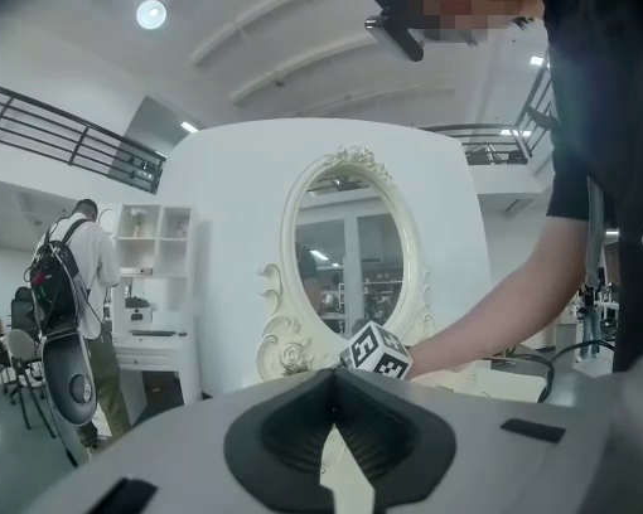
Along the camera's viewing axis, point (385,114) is 422 cm out.
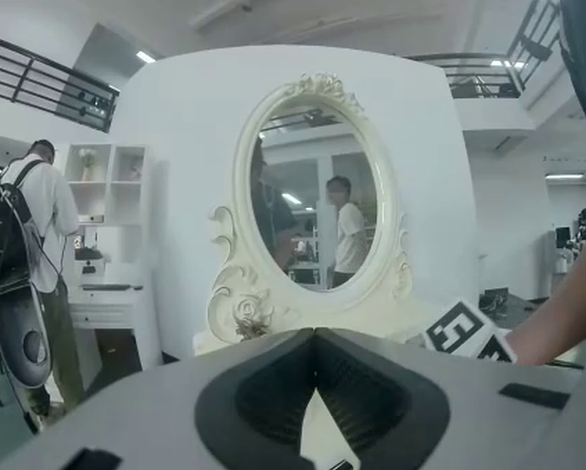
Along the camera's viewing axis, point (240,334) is 40 cm out.
